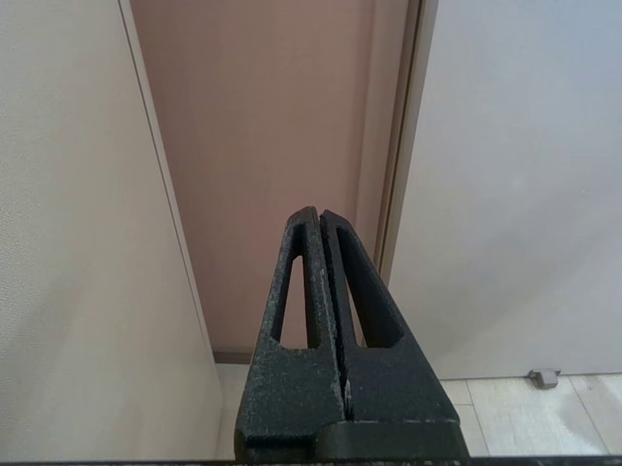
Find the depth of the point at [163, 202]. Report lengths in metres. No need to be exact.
0.46
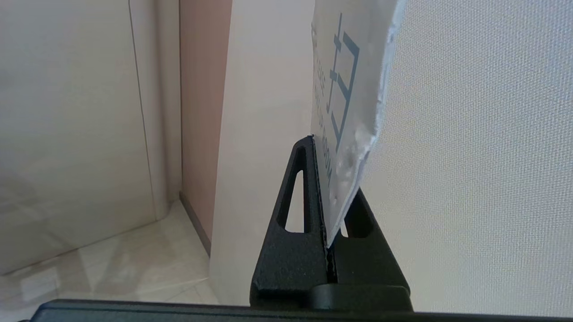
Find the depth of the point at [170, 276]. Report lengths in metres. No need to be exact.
0.82
